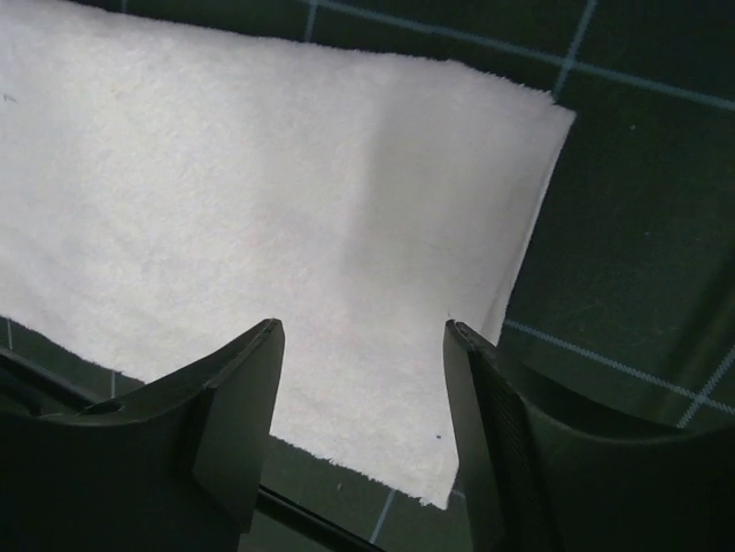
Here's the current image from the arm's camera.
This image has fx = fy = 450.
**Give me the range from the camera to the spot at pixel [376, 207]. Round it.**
About 0.19 metres.

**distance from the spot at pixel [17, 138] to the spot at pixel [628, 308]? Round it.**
Just about 0.31 metres.

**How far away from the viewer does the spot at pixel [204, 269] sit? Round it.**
Approximately 0.23 metres.

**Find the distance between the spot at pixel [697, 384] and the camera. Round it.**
About 0.19 metres.

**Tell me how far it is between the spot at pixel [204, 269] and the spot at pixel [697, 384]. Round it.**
Looks like 0.23 metres.

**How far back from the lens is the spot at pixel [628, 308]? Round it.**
It's 0.19 metres away.

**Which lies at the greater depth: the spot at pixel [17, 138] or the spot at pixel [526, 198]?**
The spot at pixel [17, 138] is farther.

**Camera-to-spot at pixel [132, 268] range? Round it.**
It's 0.24 metres away.

